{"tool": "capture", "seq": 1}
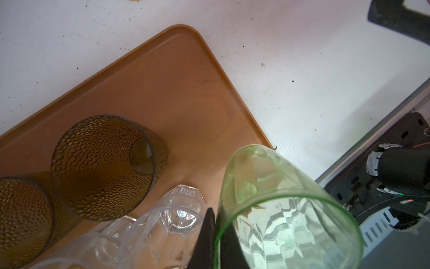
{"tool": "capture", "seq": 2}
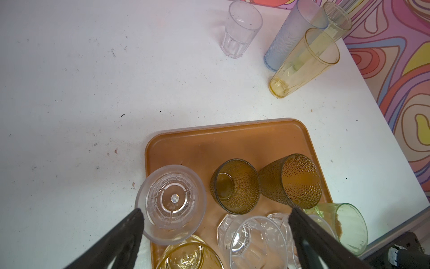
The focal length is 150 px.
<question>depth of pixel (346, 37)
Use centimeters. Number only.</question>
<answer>64.8</answer>
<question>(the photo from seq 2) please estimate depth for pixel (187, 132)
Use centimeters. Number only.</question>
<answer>30.3</answer>
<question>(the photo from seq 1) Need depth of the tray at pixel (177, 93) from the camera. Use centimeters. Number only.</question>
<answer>22.0</answer>
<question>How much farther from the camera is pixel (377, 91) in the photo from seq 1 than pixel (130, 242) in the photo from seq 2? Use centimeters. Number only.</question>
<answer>16.6</answer>
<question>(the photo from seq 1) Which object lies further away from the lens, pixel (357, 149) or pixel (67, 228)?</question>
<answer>pixel (357, 149)</answer>
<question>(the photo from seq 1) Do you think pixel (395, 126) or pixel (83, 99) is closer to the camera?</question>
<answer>pixel (83, 99)</answer>
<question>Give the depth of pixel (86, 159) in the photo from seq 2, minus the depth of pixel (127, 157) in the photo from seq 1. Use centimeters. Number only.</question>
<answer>5.0</answer>
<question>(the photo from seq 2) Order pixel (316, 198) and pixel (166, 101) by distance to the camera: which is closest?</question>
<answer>pixel (316, 198)</answer>
